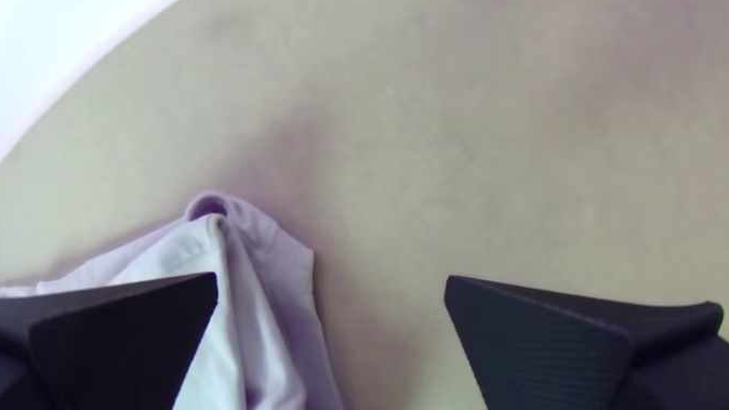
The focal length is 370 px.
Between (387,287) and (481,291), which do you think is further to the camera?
(387,287)

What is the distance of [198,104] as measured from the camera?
19.1 centimetres

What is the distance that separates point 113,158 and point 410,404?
0.798ft

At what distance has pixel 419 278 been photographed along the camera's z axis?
16.7 centimetres

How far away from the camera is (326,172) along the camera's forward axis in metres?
0.174

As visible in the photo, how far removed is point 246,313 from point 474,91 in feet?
0.454

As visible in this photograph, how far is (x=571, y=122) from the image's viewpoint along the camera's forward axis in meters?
0.144

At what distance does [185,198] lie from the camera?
19.7 cm

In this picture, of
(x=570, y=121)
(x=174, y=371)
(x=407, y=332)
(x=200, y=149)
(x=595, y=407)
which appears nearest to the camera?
(x=595, y=407)

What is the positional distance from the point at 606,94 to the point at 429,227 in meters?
0.104

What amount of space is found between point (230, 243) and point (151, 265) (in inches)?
2.10

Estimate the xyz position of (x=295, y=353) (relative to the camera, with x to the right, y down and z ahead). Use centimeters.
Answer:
(-3.3, 7.5, 17.4)

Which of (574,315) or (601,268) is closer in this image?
(574,315)

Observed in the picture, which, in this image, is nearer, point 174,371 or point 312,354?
point 174,371

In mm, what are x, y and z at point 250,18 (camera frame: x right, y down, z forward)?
(-61, -102, 179)

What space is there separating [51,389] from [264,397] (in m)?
0.123

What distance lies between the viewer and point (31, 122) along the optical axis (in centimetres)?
24.8

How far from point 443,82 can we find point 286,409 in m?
0.163

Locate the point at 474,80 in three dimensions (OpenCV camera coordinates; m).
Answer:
(0.050, -0.055, 0.154)

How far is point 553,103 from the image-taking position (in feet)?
0.478

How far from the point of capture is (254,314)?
5.84 inches

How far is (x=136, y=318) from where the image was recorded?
0.208 ft

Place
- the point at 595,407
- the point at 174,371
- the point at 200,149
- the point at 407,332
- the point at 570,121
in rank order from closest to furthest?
the point at 595,407 < the point at 174,371 < the point at 570,121 < the point at 407,332 < the point at 200,149
